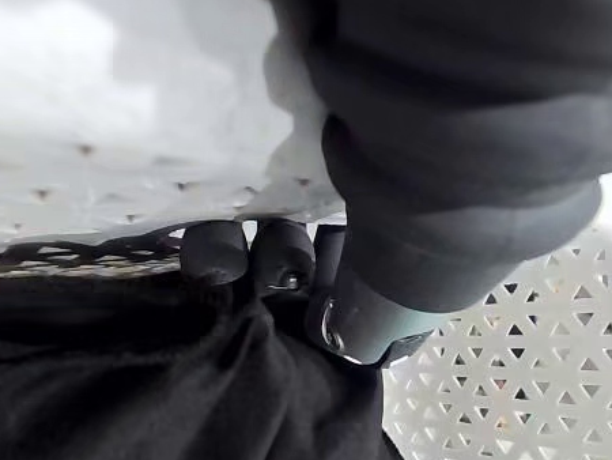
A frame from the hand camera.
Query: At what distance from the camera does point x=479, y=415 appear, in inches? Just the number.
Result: 8.2
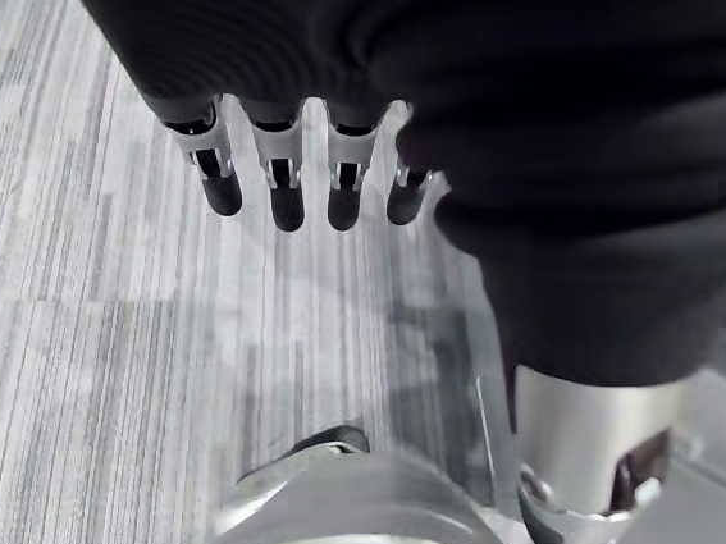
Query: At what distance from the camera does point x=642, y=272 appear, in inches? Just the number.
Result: 2.0
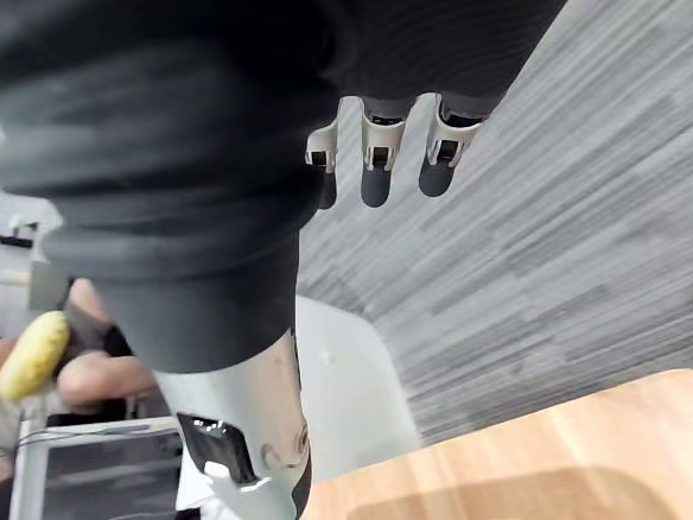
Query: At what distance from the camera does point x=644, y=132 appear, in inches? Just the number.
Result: 24.1
